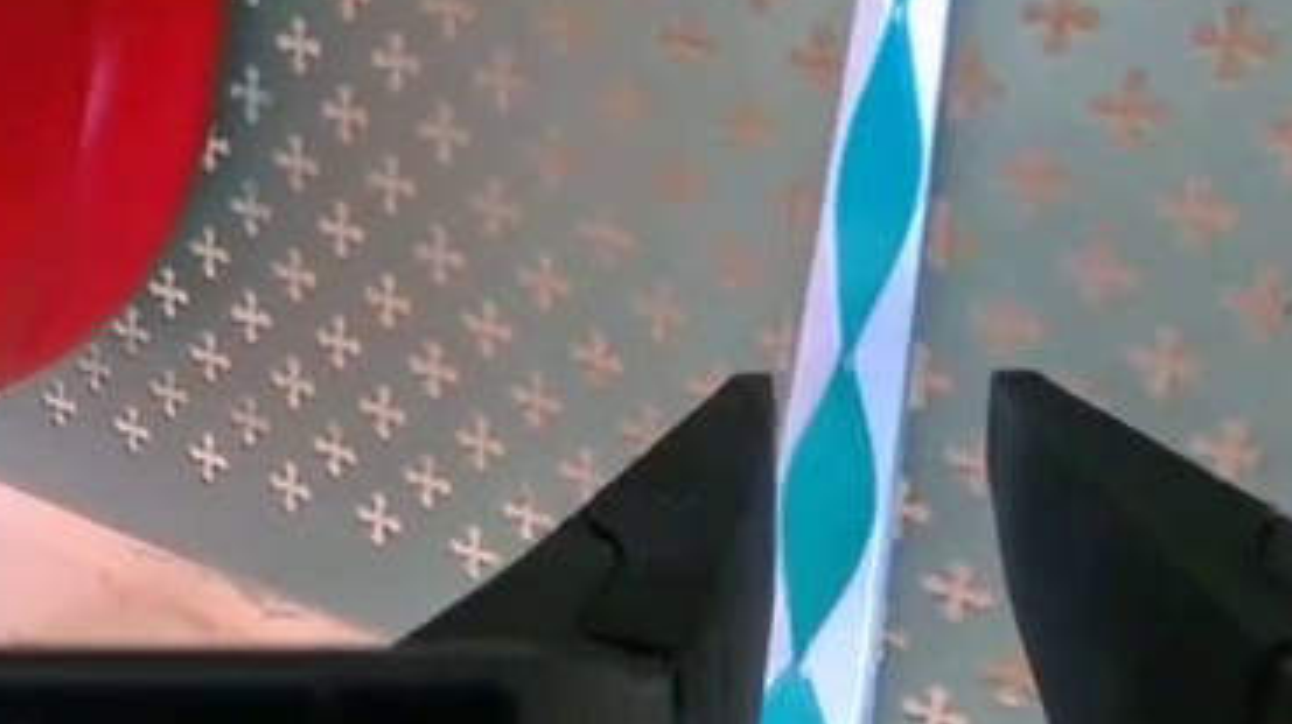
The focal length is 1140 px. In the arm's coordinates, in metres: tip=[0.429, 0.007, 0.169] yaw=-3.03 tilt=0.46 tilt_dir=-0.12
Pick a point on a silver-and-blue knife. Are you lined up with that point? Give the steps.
Silver-and-blue knife: pixel (887, 113)
Spot straight below the gripper: (915, 375)
Offset right in the picture ≈ -0.005 m
Offset up in the picture ≈ 0.028 m
Picture right, in the arm's axes = (cos(yaw), sin(yaw)) = (cos(-3.03), sin(-3.03)) = (-0.994, -0.111)
Picture up, in the arm's axes = (-sin(yaw), cos(yaw)) = (0.111, -0.994)
Move = offset right * picture right + offset up * picture up = -0.005 * (-0.994, -0.111) + 0.028 * (0.111, -0.994) = (0.008, -0.027) m
Goal = tip + move = (0.429, 0.007) + (0.008, -0.027) = (0.437, -0.020) m
Distance to move = sqrt(0.008^2 + (-0.027)^2) = 0.028 m
Lined up (within 0.02 m)? 0.028 >= 0.02, so no
